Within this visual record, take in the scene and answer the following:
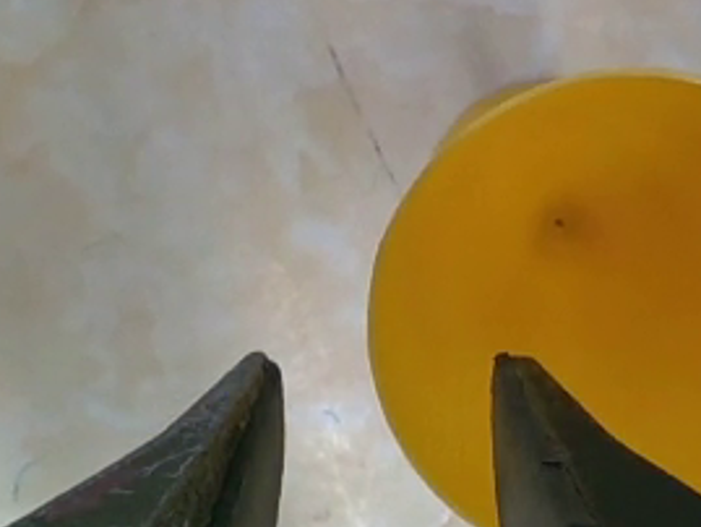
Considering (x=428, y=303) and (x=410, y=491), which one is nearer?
(x=428, y=303)

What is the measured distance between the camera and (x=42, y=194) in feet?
1.108

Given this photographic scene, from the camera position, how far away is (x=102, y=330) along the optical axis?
1.126 feet

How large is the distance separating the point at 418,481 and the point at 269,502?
0.208 m

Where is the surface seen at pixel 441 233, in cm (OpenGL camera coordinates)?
(1.6, 0.5, -17.8)

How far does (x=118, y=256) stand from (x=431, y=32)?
124mm

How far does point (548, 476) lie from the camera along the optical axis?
9.8 cm

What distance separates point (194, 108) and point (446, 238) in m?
0.169

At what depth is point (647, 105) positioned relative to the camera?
16.7 centimetres

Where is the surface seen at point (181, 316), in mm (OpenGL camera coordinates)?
(-55, -17, -340)

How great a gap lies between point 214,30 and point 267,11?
0.018 meters

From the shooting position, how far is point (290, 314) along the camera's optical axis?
0.336 meters

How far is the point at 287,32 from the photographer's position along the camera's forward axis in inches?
12.65

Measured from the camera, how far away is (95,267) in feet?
1.115

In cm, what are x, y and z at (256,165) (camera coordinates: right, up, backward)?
(-3.0, 3.1, -32.9)

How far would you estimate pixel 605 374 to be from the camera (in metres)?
0.215

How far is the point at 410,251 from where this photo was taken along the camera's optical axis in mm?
165

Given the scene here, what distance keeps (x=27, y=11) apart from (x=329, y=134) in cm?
10.4

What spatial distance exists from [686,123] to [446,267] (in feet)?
0.160
